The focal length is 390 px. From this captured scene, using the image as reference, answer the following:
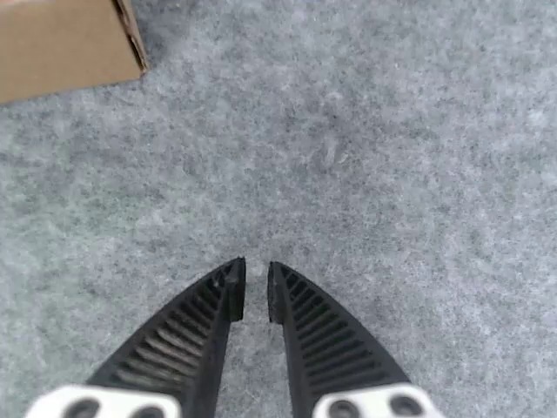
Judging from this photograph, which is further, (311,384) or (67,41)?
(67,41)

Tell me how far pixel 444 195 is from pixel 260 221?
0.101m

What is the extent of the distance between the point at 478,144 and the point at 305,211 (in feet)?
0.341

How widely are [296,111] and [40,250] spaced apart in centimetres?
14.3

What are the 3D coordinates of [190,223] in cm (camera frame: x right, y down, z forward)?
(-4.8, 0.7, 19.6)

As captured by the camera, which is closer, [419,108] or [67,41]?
[67,41]

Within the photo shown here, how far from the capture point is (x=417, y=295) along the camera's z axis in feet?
0.678

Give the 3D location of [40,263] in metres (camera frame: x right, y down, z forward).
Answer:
(-0.116, 0.025, 0.186)

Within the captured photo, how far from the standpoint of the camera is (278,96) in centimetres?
20.6

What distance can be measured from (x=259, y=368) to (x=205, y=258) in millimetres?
61

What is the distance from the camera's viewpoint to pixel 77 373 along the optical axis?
18.4 centimetres

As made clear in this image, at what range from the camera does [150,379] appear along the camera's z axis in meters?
0.084

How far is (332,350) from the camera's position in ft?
0.310

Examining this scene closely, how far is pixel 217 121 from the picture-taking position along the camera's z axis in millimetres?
201

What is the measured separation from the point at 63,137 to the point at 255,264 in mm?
112

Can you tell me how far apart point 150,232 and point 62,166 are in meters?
0.053

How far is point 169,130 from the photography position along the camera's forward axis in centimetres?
19.8

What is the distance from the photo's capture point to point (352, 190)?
208mm

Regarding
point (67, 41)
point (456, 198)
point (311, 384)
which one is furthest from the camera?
point (456, 198)

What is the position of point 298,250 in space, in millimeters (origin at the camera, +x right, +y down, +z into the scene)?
(6, 21, 201)

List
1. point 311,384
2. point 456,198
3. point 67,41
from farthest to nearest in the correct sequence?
point 456,198 > point 67,41 > point 311,384

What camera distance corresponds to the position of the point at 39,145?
0.189m
